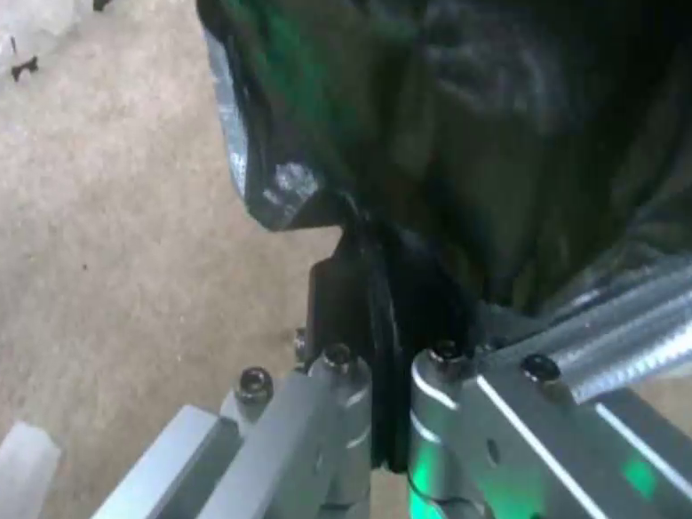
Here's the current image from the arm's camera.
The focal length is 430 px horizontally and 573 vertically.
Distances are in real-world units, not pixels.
the point at (86, 121) → the point at (201, 387) length	35cm
the point at (67, 222) depth estimate	48cm
real distance the point at (122, 242) to the point at (237, 222)	13cm
the point at (86, 121) distance from viewpoint	55cm
depth order the point at (114, 171) vs the point at (201, 387) - farther	the point at (114, 171)
the point at (62, 263) distance from viewpoint	46cm
depth to the point at (237, 222)	47cm
